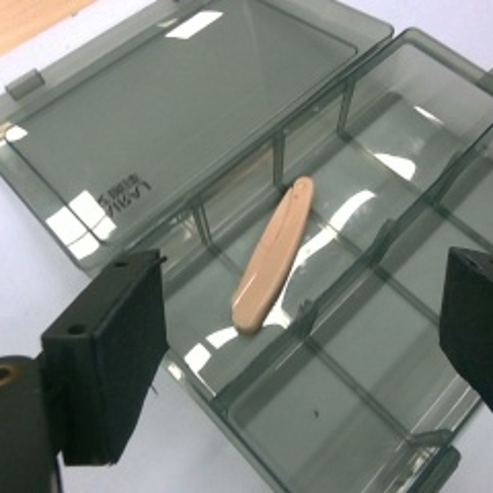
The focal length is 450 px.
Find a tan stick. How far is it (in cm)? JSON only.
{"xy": [274, 255], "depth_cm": 20.4}
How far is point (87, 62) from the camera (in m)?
0.266
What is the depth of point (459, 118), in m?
0.242
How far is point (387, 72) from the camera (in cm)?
23.8
